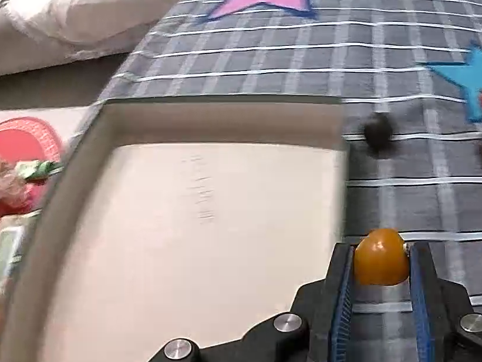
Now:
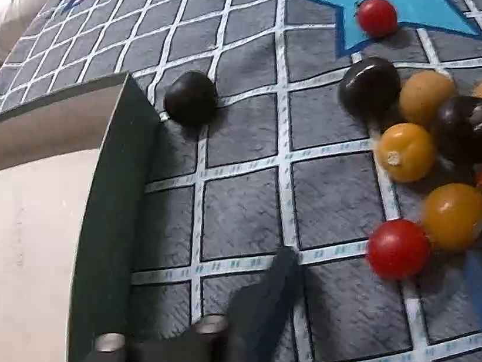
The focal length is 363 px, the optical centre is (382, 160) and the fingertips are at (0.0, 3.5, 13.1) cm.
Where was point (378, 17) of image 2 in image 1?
out of view
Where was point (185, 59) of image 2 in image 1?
[354, 99]
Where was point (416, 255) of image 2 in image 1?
out of view
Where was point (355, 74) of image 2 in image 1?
out of view
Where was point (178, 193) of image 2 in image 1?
[372, 190]
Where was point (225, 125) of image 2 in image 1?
[398, 153]
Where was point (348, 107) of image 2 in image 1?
out of view
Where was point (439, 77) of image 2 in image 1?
out of view
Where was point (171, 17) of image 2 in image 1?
[326, 61]
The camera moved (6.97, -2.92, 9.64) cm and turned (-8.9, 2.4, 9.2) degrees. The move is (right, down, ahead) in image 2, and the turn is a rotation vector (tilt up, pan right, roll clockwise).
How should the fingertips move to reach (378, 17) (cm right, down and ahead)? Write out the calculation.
In image 1: out of view, so can't triangulate
Depth by eye ≈ 17.9 cm
Right of the camera ≈ -0.2 cm
Down from the camera ≈ -7.5 cm
Offset = (right, down, depth) - fingertips = (-0.2, -7.5, 17.9) - (0.0, 3.5, 13.1) = (-0.2, -11.0, 4.8) cm
Would the fingertips close on that exact spot? no
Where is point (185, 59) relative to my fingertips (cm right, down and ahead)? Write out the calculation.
In image 1: (354, 99)
Lens distortion: too large to triangulate
Depth by eye ≈ 18.5 cm
Right of the camera ≈ -11.6 cm
Down from the camera ≈ -6.0 cm
Offset = (right, down, depth) - fingertips = (-11.6, -6.0, 18.5) - (0.0, 3.5, 13.1) = (-11.6, -9.5, 5.4) cm
Would the fingertips close on that exact spot? no
